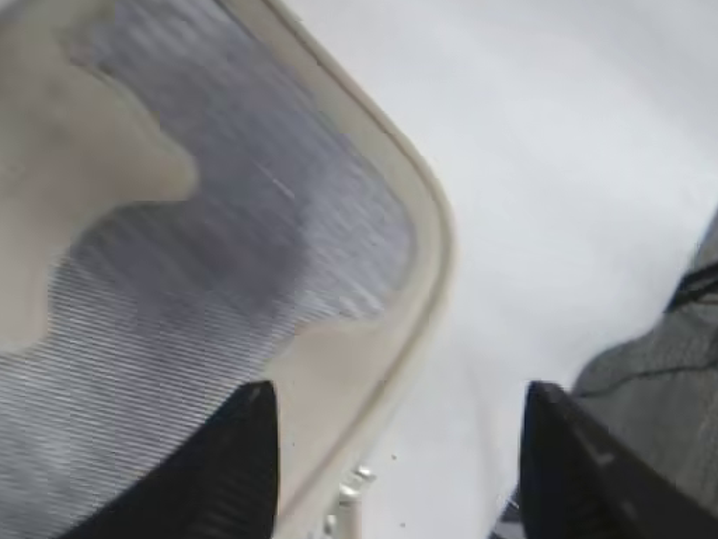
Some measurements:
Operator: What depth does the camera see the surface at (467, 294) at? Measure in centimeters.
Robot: 35.7
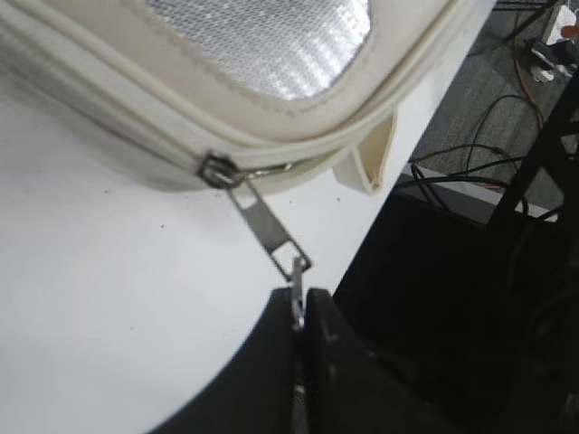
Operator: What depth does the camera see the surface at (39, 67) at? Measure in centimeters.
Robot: 9.0
